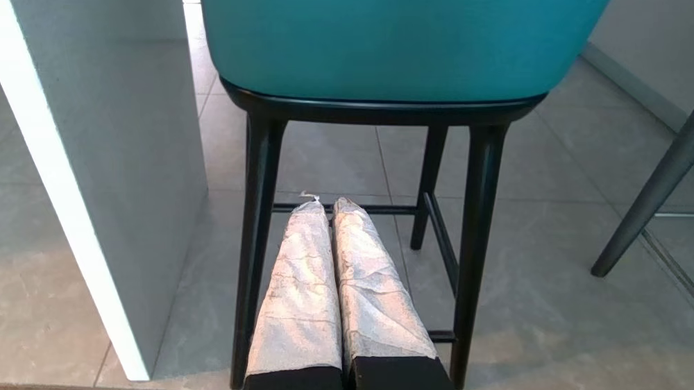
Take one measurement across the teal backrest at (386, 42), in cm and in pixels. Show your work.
Actual size ≈ 35.4 cm
Endpoints: (208, 42), (584, 42)
Apparent size = 584 − 208 = 376 px
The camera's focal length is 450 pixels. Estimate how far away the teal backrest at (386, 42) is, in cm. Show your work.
Depth = focal length × actual size / apparent size = 450 × 35.4 / 376 = 42.4 cm
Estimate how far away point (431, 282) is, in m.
1.004
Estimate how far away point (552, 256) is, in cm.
107.0
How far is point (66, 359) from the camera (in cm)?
84.2
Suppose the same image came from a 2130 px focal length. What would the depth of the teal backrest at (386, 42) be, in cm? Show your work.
Depth = focal length × actual size / apparent size = 2130 × 35.4 / 376 = 200.5 cm
